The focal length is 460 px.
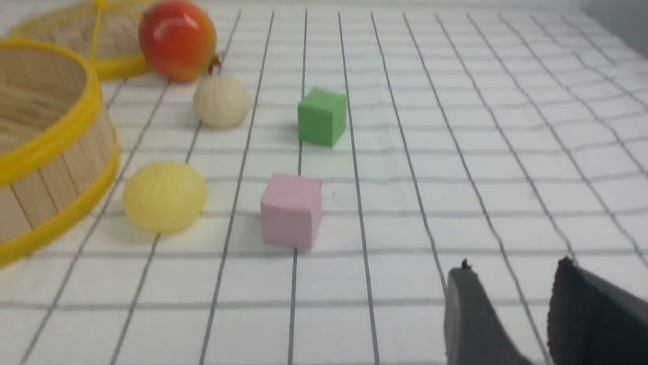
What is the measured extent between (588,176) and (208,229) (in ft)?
1.007

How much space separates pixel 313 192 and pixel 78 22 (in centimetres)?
41.3

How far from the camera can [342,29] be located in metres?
0.622

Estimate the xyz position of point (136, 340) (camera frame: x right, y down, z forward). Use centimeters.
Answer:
(-11.1, 8.4, 25.9)

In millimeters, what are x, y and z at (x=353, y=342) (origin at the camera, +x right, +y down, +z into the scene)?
(11, 85, 260)

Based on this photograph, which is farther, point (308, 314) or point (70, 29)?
point (70, 29)

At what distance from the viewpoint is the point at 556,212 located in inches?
13.61

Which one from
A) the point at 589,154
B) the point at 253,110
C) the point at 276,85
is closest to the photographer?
the point at 589,154

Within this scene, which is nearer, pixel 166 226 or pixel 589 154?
pixel 166 226

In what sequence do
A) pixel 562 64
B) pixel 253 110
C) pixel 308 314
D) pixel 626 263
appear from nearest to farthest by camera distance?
pixel 308 314 < pixel 626 263 < pixel 253 110 < pixel 562 64

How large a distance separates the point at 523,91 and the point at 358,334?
35.3cm

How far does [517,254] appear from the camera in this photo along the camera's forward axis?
0.313m

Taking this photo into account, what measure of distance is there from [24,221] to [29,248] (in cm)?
2.1

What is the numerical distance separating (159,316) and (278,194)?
10.2 cm

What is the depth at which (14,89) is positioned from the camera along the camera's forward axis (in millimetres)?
418

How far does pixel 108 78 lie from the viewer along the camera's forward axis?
1.616 feet

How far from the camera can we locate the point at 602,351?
0.284 feet

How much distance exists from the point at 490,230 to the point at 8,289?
318 mm

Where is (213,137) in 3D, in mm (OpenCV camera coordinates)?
(-110, -49, 419)

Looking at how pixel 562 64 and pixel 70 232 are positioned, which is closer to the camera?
pixel 70 232

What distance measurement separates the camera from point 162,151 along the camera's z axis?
39.9 centimetres

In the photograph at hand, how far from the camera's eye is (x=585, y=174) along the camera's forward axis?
0.382 meters

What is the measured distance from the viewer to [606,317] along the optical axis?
87mm
